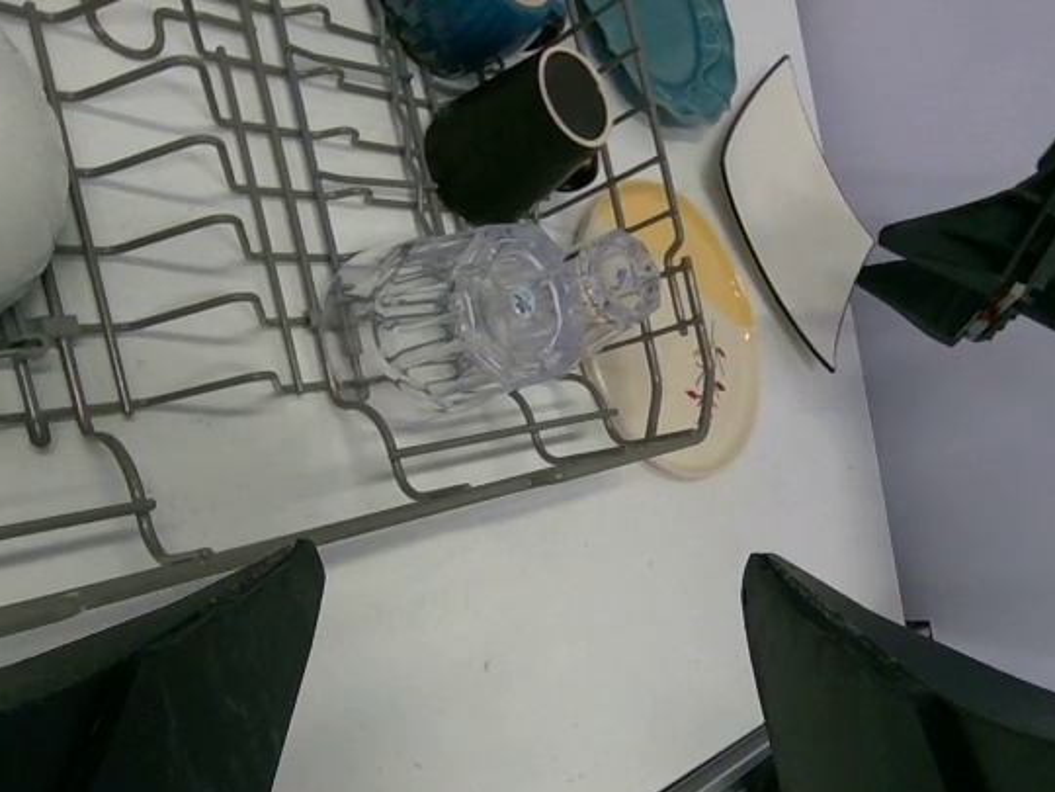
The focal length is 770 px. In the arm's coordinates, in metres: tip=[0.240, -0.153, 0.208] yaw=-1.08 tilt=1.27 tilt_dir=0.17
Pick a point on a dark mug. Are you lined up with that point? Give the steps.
Dark mug: at (508, 141)
Spot straight below the gripper: (165, 611)
Gap right in the image ≈ 0.100 m
Gap up in the image ≈ 0.223 m
Image right, in the arm's axes = (cos(yaw), sin(yaw)) = (cos(-1.08), sin(-1.08)) = (0.471, -0.882)
Image up, in the arm's axes = (-sin(yaw), cos(yaw)) = (0.882, 0.471)
Move = gap right × image right + gap up × image up = 0.100 × (0.471, -0.882) + 0.223 × (0.882, 0.471) = (0.244, 0.017) m
New position = tip + move = (0.240, -0.153) + (0.244, 0.017) = (0.484, -0.136) m
Distance to move = √(0.244² + 0.017²) = 0.245 m
Lined up (within 0.02 m)? 0.245 ≥ 0.02, so no
